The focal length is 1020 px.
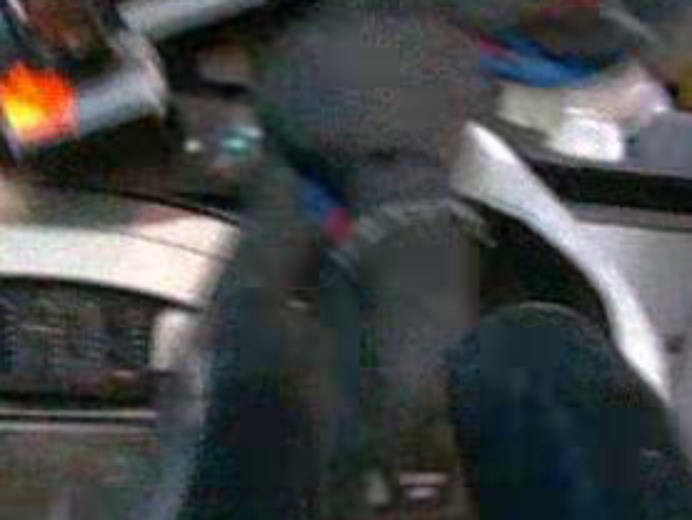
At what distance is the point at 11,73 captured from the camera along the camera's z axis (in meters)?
0.160

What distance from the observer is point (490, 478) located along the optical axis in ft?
0.271

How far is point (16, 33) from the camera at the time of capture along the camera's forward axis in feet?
0.515

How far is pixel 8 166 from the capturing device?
0.166 metres

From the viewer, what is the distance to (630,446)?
73 millimetres

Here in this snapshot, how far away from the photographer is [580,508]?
0.227ft
